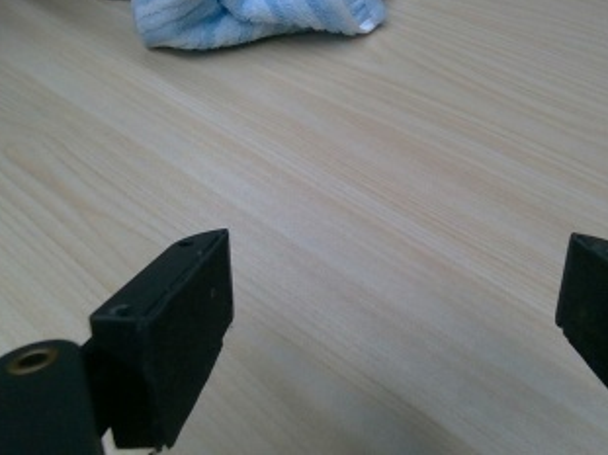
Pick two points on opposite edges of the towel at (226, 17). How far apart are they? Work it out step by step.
Physical size ≈ 14.2 cm
Edge pixels: (135, 17), (384, 17)
Apparent size = 384 - 135 = 249 px
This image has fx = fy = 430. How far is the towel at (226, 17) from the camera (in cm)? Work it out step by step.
Depth = focal length × physical size / apparent size = 430 × 14.2 / 249 = 24.5 cm
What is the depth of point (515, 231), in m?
0.182
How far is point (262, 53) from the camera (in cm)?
24.5
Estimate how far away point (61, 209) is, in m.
0.170
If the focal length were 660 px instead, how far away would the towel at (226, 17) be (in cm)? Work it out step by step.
Depth = focal length × physical size / apparent size = 660 × 14.2 / 249 = 37.6 cm
